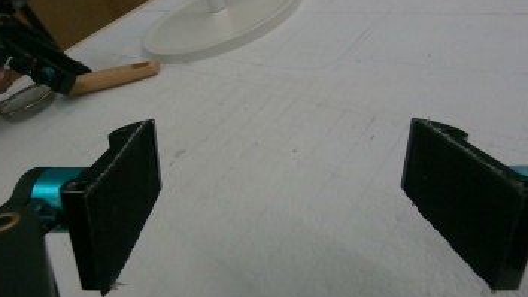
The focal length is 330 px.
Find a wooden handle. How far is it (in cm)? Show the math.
Location: (102, 79)
Edges: (73, 86), (158, 67)
Span in pixels = √((158 - 73)² + (86 - 67)²) = 87 px
Physical span ≈ 9.9 cm
Distance = focal length × physical span / span in pixels = 330 × 9.9 / 87 = 37.6 cm
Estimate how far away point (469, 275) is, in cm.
11.7
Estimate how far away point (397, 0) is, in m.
0.301
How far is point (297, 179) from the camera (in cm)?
17.6
